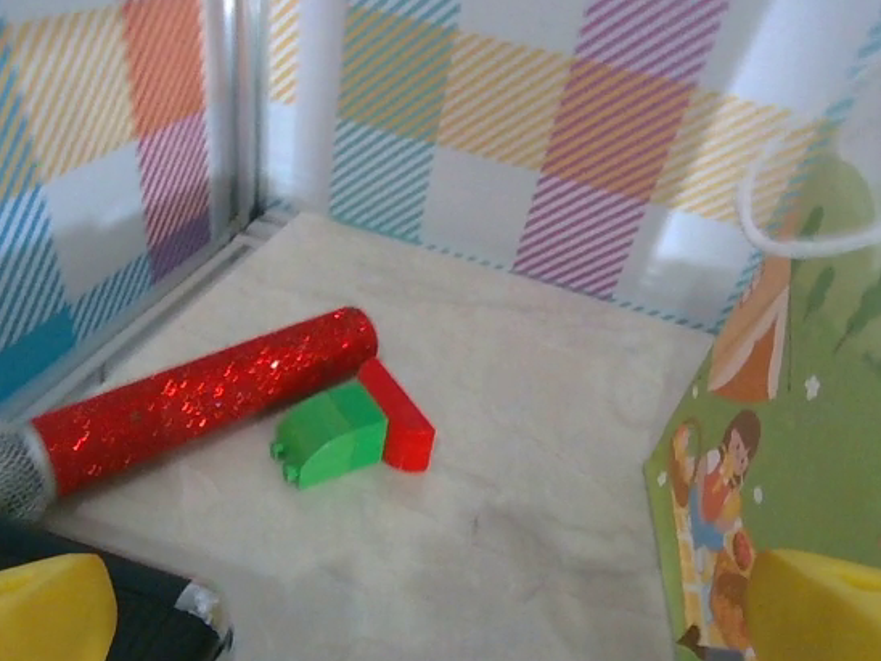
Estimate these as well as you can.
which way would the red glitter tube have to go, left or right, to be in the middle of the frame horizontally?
right
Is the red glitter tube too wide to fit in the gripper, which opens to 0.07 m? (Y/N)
N
